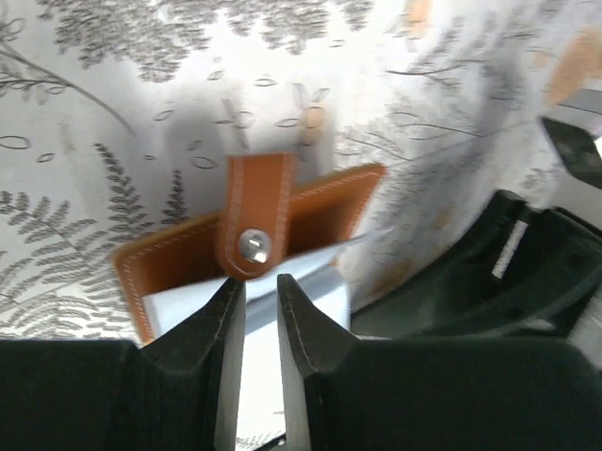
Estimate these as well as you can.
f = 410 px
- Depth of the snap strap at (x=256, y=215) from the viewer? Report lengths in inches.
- Around 5.3 inches
